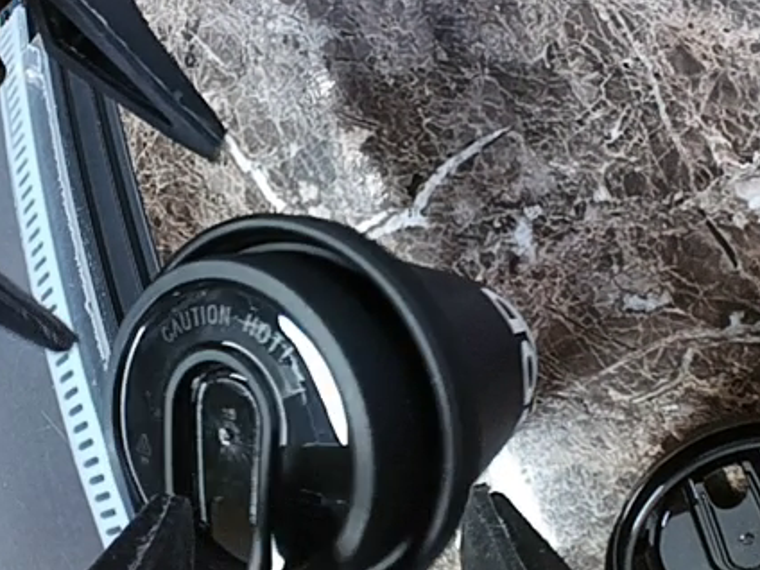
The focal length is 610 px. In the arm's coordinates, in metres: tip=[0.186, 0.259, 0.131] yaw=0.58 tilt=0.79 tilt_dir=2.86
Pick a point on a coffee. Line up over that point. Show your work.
Coffee: at (361, 391)
Going straight down, the gripper lands at: (331, 521)
Gap right in the picture ≈ 0.005 m
Gap up in the picture ≈ 0.023 m
Picture right, in the arm's axes = (cos(yaw), sin(yaw)) = (cos(0.58), sin(0.58)) = (0.836, 0.548)
Picture up, in the arm's axes = (-sin(yaw), cos(yaw)) = (-0.548, 0.836)
Move = gap right * picture right + gap up * picture up = 0.005 * (0.836, 0.548) + 0.023 * (-0.548, 0.836) = (-0.008, 0.022) m
New position = tip + move = (0.186, 0.259) + (-0.008, 0.022) = (0.178, 0.281) m
Distance to move = sqrt((-0.008)^2 + 0.022^2) = 0.023 m
Already lined up (within 0.02 m)? 0.023 >= 0.02, so no
